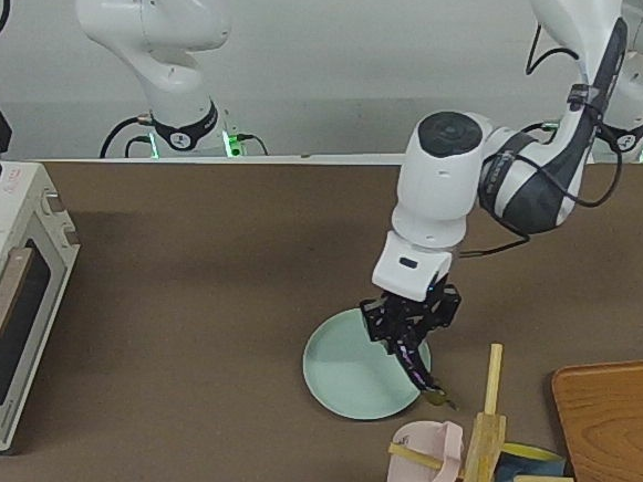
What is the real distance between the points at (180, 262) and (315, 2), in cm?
85.2
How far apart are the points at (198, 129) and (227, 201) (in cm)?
18.6
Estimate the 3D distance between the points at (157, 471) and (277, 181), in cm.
54.9
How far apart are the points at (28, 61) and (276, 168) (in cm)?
94.8
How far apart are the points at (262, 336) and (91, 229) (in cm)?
37.4
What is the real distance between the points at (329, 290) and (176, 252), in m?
0.27
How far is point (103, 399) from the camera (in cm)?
96.5
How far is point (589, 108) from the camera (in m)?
0.75
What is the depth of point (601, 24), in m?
0.75
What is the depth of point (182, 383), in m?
0.98
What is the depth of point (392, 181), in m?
1.22
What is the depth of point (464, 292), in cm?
107.8
